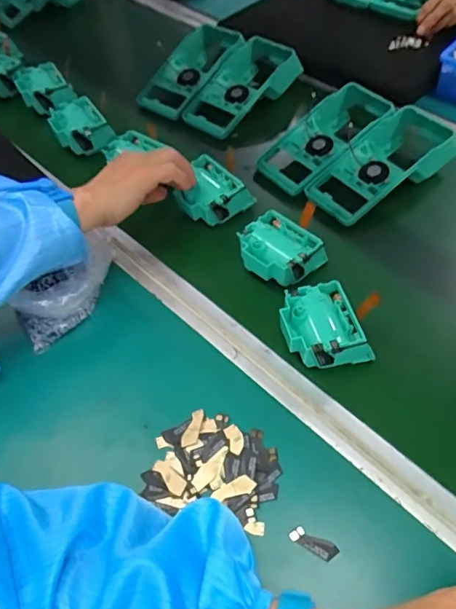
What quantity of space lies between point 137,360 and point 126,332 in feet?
0.117

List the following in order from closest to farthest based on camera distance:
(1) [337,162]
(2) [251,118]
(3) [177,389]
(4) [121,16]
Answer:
(3) [177,389] < (1) [337,162] < (2) [251,118] < (4) [121,16]

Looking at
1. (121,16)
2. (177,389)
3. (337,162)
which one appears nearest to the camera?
(177,389)

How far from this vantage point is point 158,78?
31.49 inches

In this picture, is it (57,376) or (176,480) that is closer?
(176,480)

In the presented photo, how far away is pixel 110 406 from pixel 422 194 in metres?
0.453

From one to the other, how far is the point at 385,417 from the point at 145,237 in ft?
1.152

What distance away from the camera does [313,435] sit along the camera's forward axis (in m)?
0.408

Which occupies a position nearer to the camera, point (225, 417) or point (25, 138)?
point (225, 417)

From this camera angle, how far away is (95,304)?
0.509 m

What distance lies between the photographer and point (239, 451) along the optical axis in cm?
39.4

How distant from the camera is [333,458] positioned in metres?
0.395

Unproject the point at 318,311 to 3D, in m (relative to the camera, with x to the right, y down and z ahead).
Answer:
(0.084, 0.011, 0.457)

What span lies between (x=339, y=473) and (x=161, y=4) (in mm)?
962

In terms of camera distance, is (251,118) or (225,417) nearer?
(225,417)

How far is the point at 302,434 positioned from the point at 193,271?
246 mm

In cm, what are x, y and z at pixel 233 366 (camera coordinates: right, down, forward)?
(0.5, 6.2, 45.6)

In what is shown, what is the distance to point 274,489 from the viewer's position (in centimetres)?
37.7

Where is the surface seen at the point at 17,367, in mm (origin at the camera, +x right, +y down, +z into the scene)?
(-207, 65, 470)

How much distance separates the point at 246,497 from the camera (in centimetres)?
37.1

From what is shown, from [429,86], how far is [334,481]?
63.0 centimetres

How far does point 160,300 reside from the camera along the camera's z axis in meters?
0.511

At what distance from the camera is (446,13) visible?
782 millimetres
